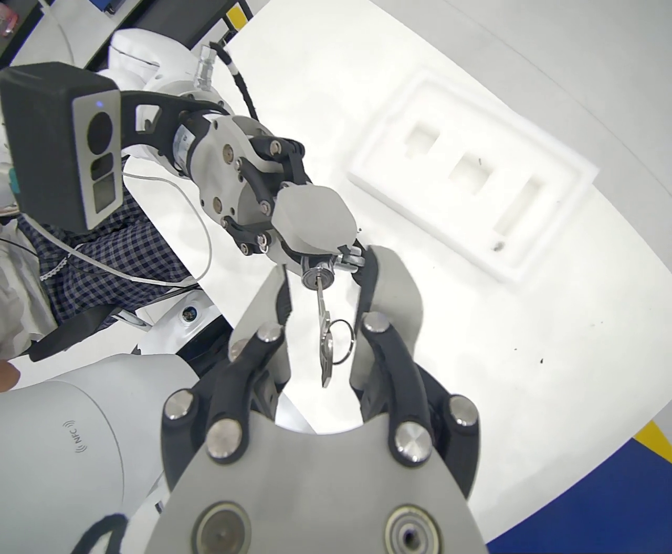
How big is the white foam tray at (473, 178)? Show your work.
Actual span ≈ 32.3 cm
Edge pixels: (382, 113), (558, 230)
Span in pixels = √((558 - 382)² + (230 - 113)²) = 211 px
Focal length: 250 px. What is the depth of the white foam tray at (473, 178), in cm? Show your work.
Distance = focal length × actual span / span in pixels = 250 × 32.3 / 211 = 38.3 cm
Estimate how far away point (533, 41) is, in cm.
98.8
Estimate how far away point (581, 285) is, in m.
0.359
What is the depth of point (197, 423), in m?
0.064
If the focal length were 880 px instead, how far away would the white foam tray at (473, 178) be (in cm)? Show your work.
Distance = focal length × actual span / span in pixels = 880 × 32.3 / 211 = 134.7 cm
